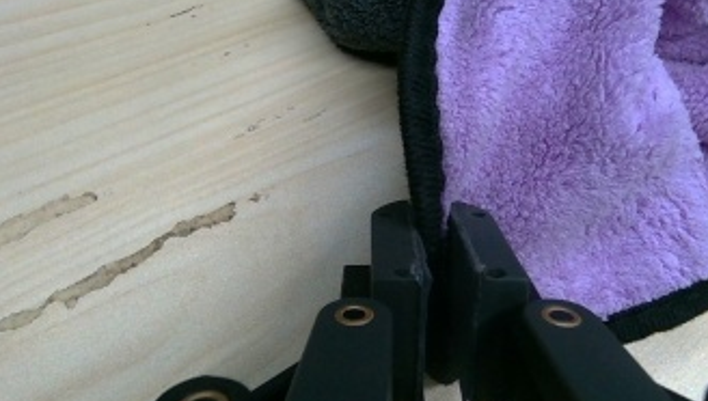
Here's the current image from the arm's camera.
> How far from the spot at pixel (560, 335) is the spot at pixel (74, 285), in millimetres?
113 mm
> How far from the spot at pixel (145, 31) is the spot at pixel (311, 3), in millimetres?
59 mm
> How far from the spot at pixel (685, 37) is the spot at pixel (469, 266), in millimetres?
119 mm
> Need depth of the spot at pixel (74, 285) from the camera. (in millimetres)
119 mm
> How far does the spot at pixel (469, 266) lie from the point of view of this shot, in millimetres?
78 mm
